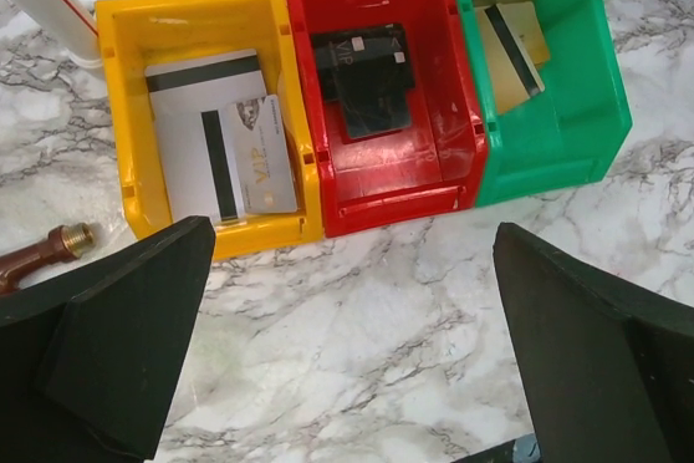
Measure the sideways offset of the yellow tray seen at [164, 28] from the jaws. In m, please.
I'd say 0.133 m to the left.
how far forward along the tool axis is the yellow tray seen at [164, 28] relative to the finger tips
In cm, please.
20.8 cm from the fingertips.
